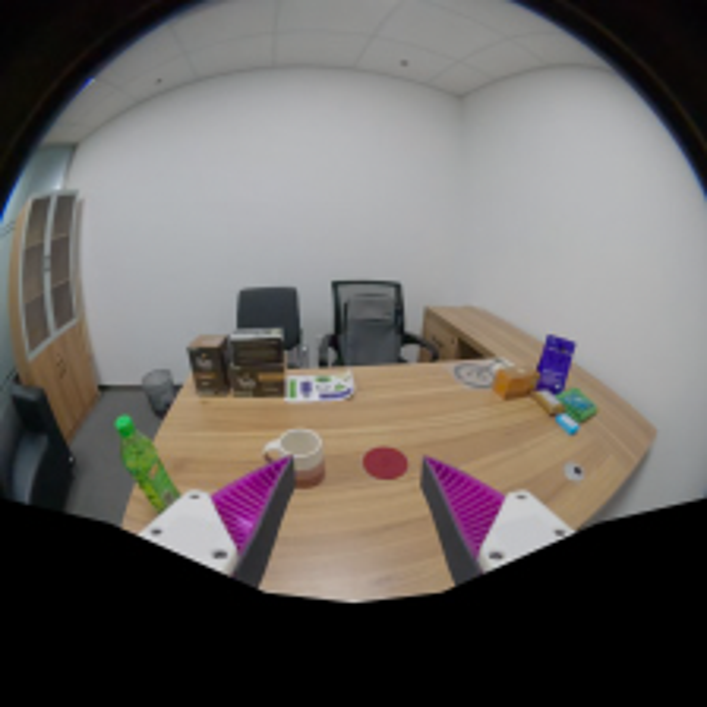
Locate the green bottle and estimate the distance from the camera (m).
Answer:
(143, 462), 0.272 m

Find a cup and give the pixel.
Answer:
[304, 456]

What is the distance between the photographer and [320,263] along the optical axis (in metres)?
1.782

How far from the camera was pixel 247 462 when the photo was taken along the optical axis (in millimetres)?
489

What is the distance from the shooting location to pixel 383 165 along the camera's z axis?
1582 millimetres

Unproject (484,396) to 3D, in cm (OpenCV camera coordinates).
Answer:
(38.2, 13.1, 74.8)

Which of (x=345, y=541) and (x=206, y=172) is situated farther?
(x=206, y=172)

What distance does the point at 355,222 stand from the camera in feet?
5.633

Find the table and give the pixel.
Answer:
(380, 522)

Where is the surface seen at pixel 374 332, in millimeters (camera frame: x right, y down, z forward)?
(98, -100, 1449)

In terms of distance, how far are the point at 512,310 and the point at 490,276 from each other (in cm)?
32.0

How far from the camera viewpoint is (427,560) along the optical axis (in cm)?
31.2

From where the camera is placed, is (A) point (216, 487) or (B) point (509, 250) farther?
(B) point (509, 250)

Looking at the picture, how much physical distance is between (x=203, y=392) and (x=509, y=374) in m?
0.874

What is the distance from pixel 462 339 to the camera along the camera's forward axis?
4.166 feet

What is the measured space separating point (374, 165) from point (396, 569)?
203.9 cm

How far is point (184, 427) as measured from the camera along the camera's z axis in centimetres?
55.2

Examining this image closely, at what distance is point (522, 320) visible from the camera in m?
1.398

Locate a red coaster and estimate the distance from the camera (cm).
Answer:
(386, 462), 51.6 cm

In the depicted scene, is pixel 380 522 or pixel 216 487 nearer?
pixel 380 522

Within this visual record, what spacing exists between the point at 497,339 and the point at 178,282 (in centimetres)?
200.4
